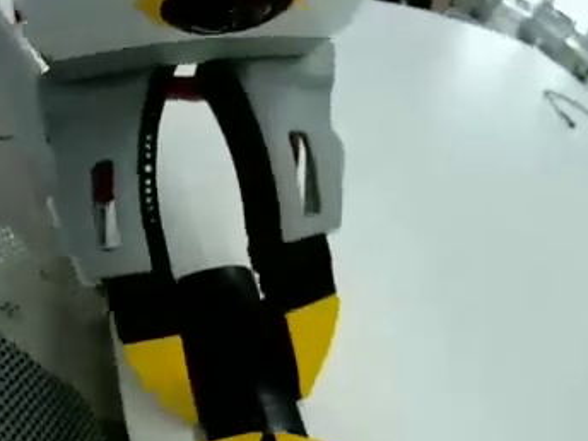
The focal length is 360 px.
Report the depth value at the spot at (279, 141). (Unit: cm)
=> That's 11 centimeters.
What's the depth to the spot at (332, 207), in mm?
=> 121 millimeters or so.
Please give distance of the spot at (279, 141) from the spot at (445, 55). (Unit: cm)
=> The distance is about 52 centimeters.
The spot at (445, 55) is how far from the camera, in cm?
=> Its depth is about 50 centimeters.
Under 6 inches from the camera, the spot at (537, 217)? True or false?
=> False.
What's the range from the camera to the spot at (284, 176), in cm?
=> Roughly 11 centimeters from the viewpoint.
